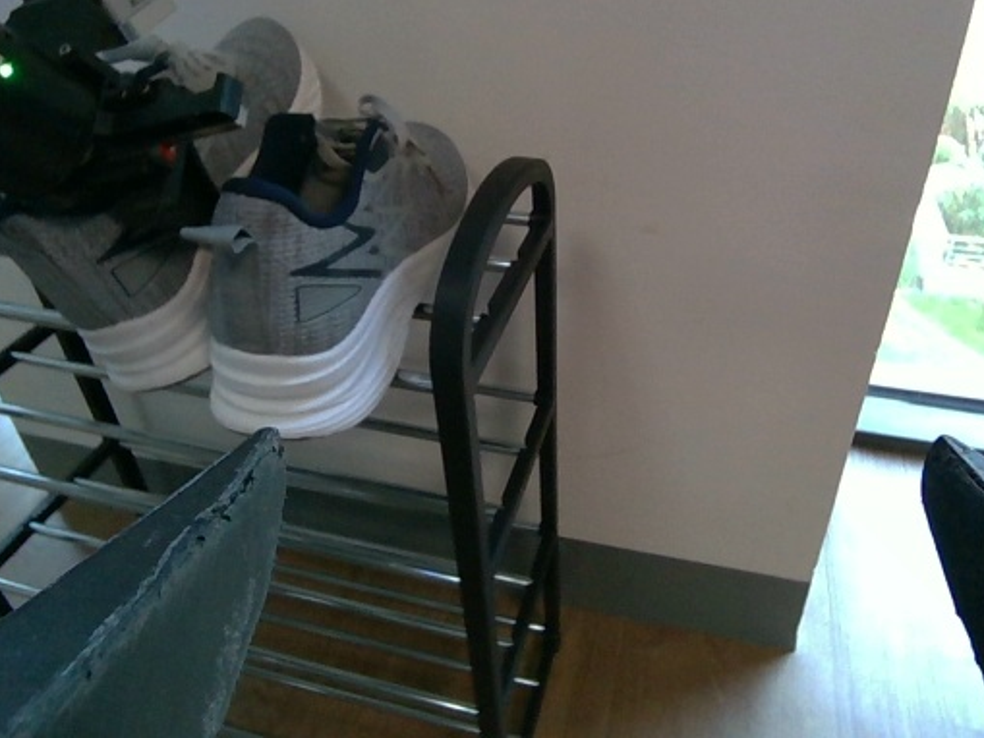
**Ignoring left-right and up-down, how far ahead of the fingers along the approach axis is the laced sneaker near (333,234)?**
Along the gripper's pointing direction, the laced sneaker near (333,234) lies ahead of the fingertips by 7.4 inches.

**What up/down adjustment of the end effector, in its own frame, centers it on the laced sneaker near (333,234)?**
In the tool frame, the vertical correction needed to align with the laced sneaker near (333,234) is 2.4 inches down.

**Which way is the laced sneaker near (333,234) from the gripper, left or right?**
With the gripper as reference, the laced sneaker near (333,234) sits to the left.

